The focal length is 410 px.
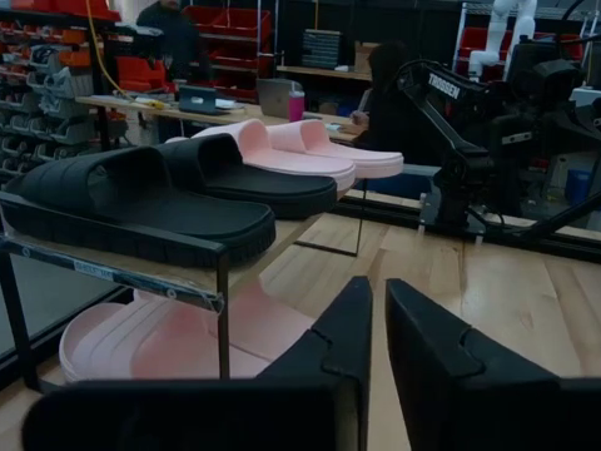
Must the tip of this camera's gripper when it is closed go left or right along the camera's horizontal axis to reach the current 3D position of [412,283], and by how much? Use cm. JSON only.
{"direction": "right", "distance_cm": 14.5}

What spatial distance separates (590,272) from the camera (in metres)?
0.646

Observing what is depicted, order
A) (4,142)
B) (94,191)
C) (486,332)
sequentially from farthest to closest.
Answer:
(4,142), (486,332), (94,191)

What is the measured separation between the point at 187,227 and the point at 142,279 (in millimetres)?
47

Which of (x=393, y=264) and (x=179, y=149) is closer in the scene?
(x=179, y=149)

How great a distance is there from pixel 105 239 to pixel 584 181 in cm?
372.0

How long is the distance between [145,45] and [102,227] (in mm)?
3016

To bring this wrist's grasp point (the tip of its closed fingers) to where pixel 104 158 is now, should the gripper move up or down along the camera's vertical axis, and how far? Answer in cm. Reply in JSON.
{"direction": "up", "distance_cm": 6.9}

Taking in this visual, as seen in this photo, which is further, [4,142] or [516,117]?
[4,142]

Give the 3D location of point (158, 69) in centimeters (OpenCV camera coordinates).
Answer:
(-95.7, -105.9, 286.2)

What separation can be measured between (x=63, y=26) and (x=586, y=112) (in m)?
3.136

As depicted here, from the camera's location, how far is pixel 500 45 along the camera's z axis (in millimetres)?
2096

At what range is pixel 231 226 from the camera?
0.294 metres

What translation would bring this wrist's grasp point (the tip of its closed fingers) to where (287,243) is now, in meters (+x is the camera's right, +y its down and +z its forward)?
(-0.032, -0.004, 0.252)

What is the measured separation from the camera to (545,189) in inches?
121.65

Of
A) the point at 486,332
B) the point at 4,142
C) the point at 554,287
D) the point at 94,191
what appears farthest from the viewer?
the point at 4,142

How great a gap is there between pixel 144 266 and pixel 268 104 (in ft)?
7.647

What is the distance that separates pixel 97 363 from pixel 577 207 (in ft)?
2.472

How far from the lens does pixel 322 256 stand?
0.661m

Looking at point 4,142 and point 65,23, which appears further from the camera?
point 4,142

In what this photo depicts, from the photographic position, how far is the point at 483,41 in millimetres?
3437

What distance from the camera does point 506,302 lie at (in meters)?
0.547

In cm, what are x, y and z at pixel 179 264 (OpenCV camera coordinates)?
(-8.1, 2.7, 28.4)

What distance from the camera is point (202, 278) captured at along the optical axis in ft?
0.899

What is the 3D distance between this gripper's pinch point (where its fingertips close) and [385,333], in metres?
0.394

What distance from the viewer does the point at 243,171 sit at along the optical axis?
434mm

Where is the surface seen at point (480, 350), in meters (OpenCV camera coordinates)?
(0.029, 0.020, 0.063)
